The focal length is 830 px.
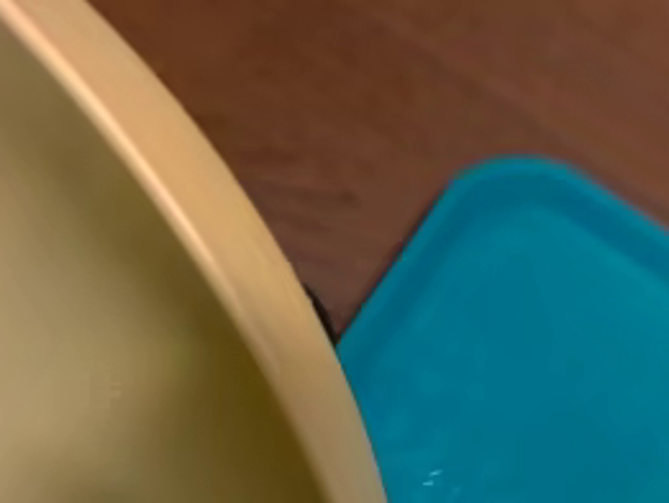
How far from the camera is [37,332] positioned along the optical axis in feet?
0.347

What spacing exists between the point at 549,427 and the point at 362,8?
0.693ft

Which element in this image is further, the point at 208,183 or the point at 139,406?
the point at 139,406

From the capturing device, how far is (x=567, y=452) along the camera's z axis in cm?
31.6

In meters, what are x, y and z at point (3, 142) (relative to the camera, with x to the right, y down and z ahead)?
(-0.037, -0.012, 0.096)

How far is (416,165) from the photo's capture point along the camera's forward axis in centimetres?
36.5

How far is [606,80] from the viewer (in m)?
0.410

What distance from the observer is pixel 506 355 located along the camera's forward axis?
12.97 inches

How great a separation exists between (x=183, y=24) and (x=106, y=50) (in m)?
0.305

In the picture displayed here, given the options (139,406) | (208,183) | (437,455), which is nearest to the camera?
(208,183)

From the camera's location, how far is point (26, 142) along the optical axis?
0.311 feet

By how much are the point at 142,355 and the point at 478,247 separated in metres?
0.264

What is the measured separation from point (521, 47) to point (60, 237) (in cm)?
34.8

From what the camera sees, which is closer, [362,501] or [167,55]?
[362,501]

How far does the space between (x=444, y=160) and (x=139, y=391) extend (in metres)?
0.284

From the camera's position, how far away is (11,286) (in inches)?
4.13

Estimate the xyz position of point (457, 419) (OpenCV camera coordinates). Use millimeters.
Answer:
(48, 65, 314)

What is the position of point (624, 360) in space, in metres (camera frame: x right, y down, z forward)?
(0.122, 0.046, 0.338)

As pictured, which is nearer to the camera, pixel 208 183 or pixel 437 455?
pixel 208 183

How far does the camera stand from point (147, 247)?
9.3 cm

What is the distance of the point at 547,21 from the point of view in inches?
16.52

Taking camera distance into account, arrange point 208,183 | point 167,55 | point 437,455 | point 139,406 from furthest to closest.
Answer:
point 167,55 → point 437,455 → point 139,406 → point 208,183

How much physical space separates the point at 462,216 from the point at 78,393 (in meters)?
0.261
